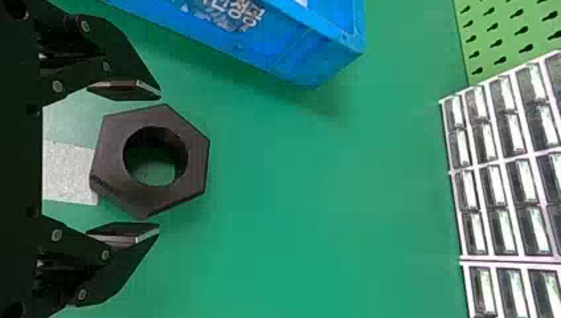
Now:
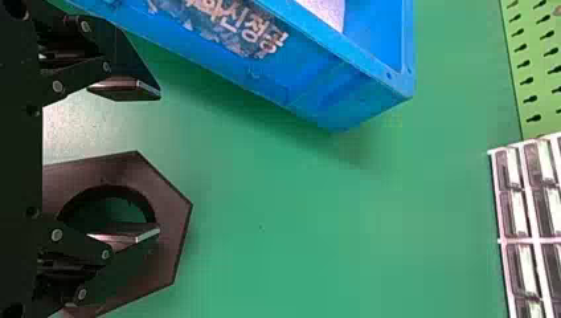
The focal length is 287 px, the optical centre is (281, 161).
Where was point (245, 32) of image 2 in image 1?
[231, 11]
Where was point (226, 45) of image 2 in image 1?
[216, 23]
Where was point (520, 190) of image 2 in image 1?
[463, 128]
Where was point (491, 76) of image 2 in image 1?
[440, 36]
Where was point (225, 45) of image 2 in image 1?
[215, 23]
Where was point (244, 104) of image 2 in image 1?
[233, 70]
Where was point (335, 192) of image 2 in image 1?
[312, 137]
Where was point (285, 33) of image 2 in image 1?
[262, 9]
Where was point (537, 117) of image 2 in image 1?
[480, 69]
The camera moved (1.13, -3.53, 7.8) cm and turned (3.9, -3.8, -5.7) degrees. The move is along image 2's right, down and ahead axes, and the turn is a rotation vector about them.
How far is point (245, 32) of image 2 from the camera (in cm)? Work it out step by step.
In image 1: (231, 11)
Lens distortion: small
Corrected for the turn = (231, 11) rotated by (-3.9, 3.8, 5.7) degrees = (265, 33)
Shift in x = 265 − 245 = 20 px
Pixels from centre = 265 − 281 = -16 px
Depth = (focal length × move right − pixels from centre × move ahead) / shift = (287 × 1.13 − (-16) × 7.8) / 20 = (324.31 − (-124.8)) / 20 = 449.11 / 20 = 22.5 cm
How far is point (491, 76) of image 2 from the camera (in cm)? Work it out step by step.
In image 1: (440, 36)
Lens distortion: small
Corrected for the turn = (440, 36) rotated by (-3.9, 3.8, 5.7) degrees = (472, 71)
Shift in x = 472 − 491 = -19 px
Pixels from centre = 472 − 281 = 191 px
Depth = (focal length × move right − pixels from centre × move ahead) / shift = (287 × 1.13 − 191 × 7.8) / (-19) = (324.31 − 1489.8) / (-19) = -1165.49 / (-19) = 61.3 cm
